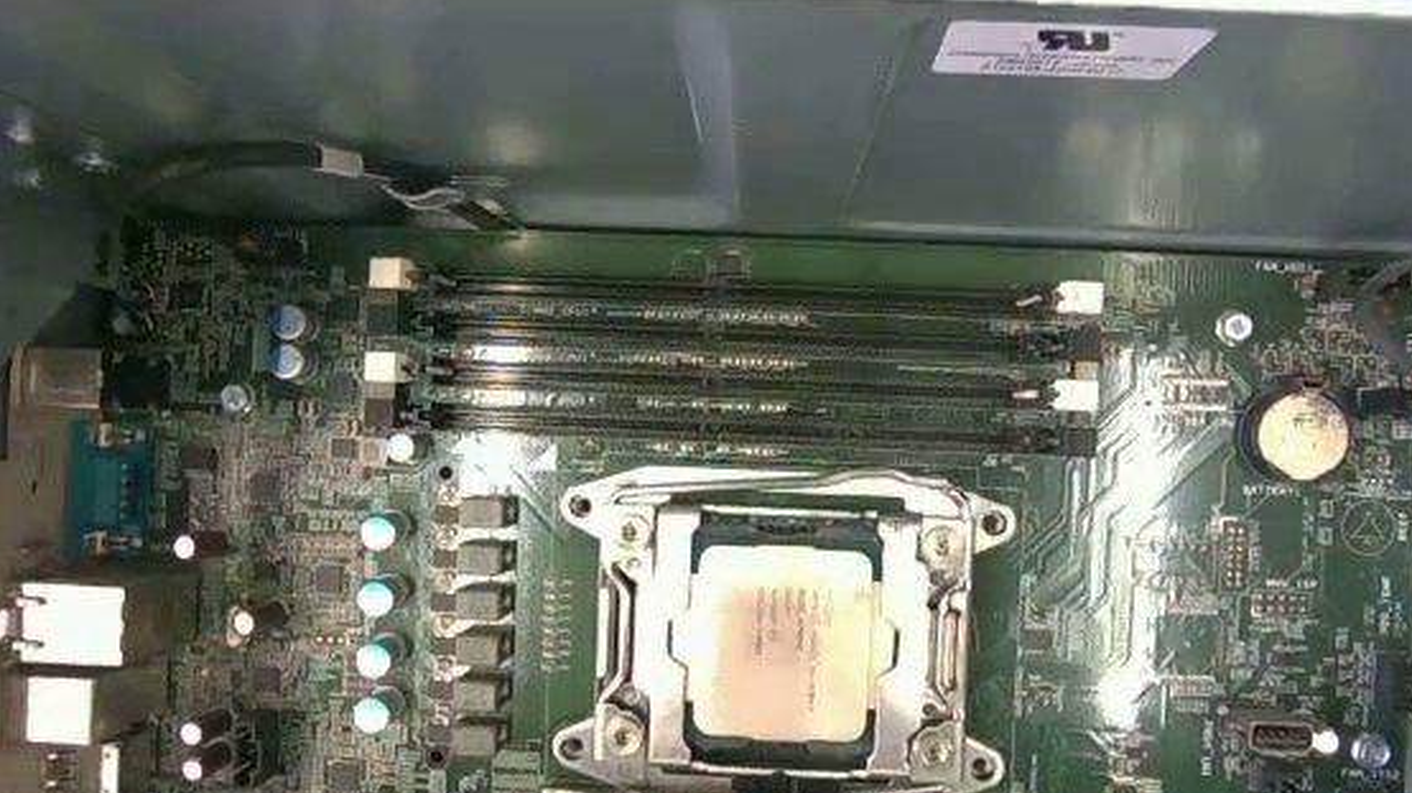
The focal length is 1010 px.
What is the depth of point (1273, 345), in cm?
23.0
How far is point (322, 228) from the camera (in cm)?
23.8
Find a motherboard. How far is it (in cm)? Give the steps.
Position in the image: (569, 531)
Edges: (194, 631), (1408, 631)
Span in the image = 1408 - 194 = 1214 px
True span ~ 28.4 cm
Depth = focal length * true span / span in the image = 1010 * 28.4 / 1214 = 23.6 cm
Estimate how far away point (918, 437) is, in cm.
23.1
